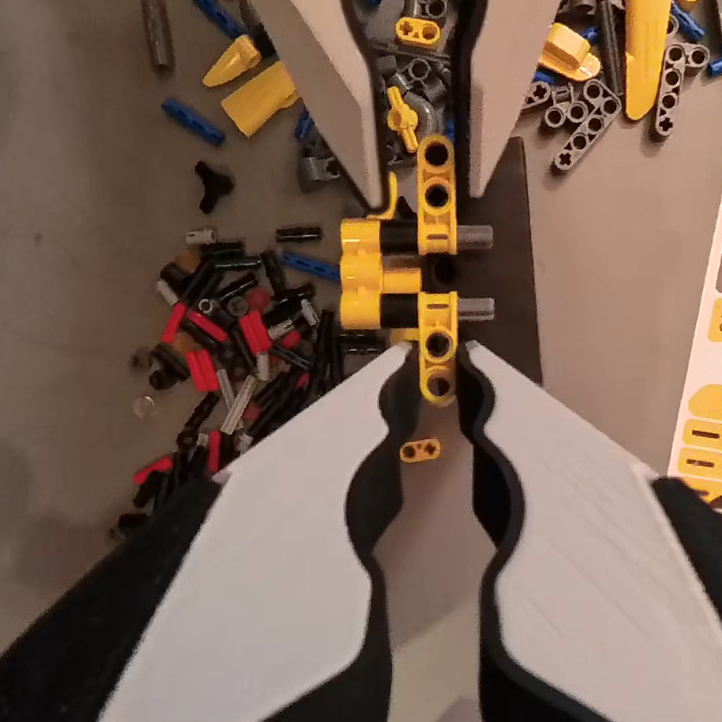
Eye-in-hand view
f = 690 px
- line length the black flat plate near x=513, y=272 to the spot at pixel x=616, y=289 (mm): 114
- deeper of the black flat plate near x=513, y=272 and the spot at pixel x=639, y=302: spot at pixel x=639, y=302
- the spot at pixel x=639, y=302 to the spot at pixel x=417, y=532 straight line (mm): 122
- foreground pick, the spot at pixel x=364, y=225 vs the spot at pixel x=583, y=284: spot at pixel x=364, y=225
- the spot at pixel x=616, y=289 depth from viewpoint (mm): 252
- camera-to-spot at pixel x=713, y=378 distance (mm): 246
- the spot at pixel x=713, y=378 / the spot at pixel x=314, y=332 distance (mm): 152
- depth of the spot at pixel x=314, y=332 (mm): 265
